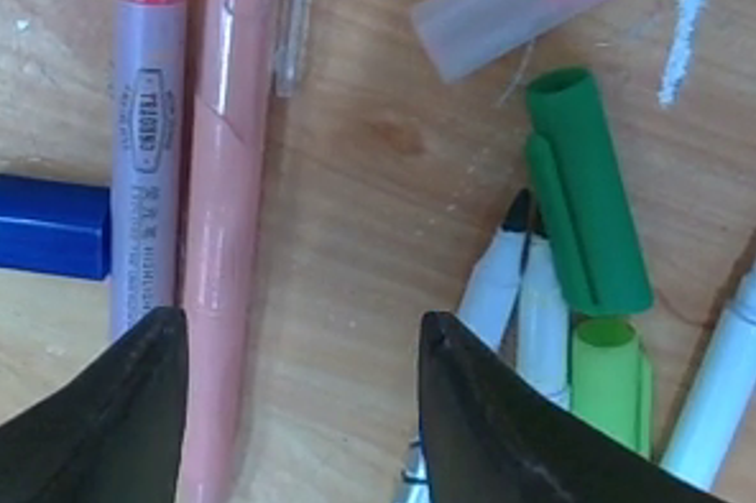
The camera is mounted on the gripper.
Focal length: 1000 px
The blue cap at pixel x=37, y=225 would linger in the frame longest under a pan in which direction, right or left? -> left
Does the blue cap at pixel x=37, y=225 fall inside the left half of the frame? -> yes
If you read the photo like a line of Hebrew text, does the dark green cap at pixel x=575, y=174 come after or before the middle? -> before
